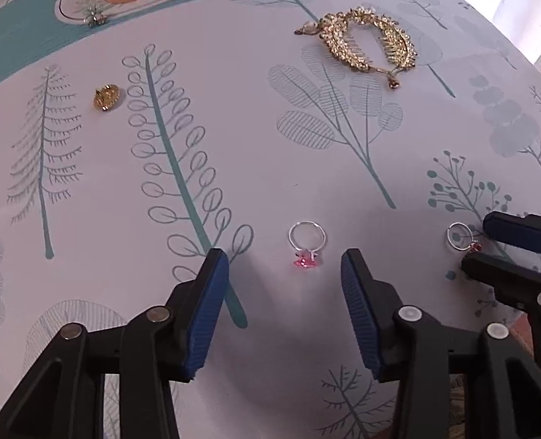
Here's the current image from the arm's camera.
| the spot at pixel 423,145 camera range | 16.0 centimeters |
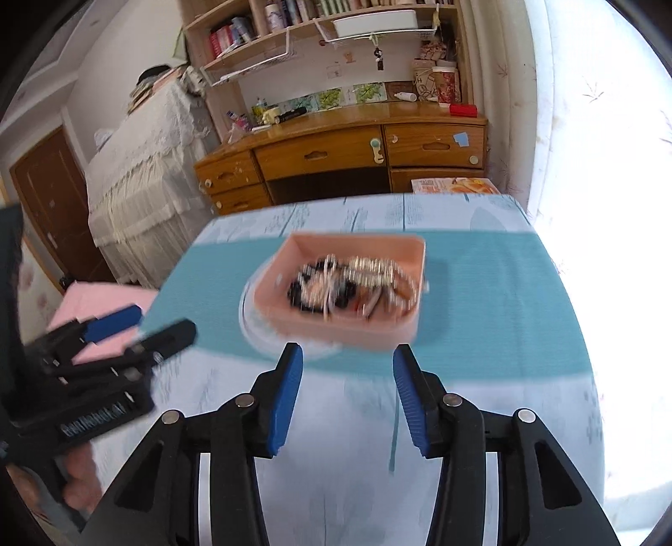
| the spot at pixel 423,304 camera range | 28.0 centimeters |
